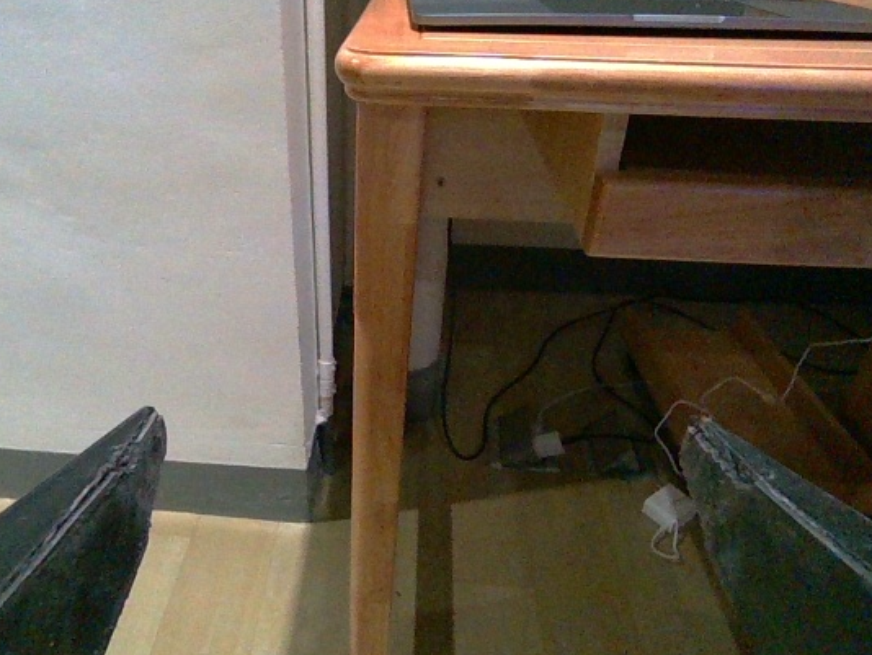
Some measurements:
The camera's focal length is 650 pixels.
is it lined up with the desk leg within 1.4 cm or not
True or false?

False.

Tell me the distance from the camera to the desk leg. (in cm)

The camera is 36.3 cm from the desk leg.

